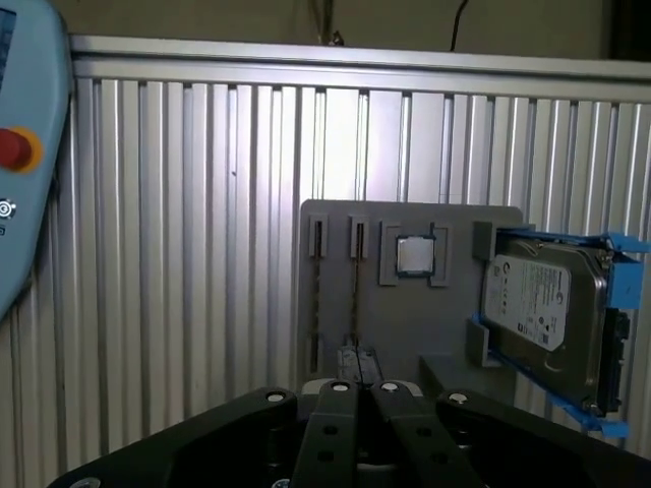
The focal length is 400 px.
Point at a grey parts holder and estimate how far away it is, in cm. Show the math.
Position in the image: (410, 315)
Endpoints: (298, 293), (479, 302)
Span in pixels = √((479 - 298)² + (302 - 293)²) = 181 px
Actual span ≈ 17.0 cm
Distance from the camera = focal length · actual span / span in pixels = 400 · 17.0 / 181 = 37.6 cm
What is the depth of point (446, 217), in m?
0.37
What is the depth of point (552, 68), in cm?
36.5
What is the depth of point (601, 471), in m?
0.07
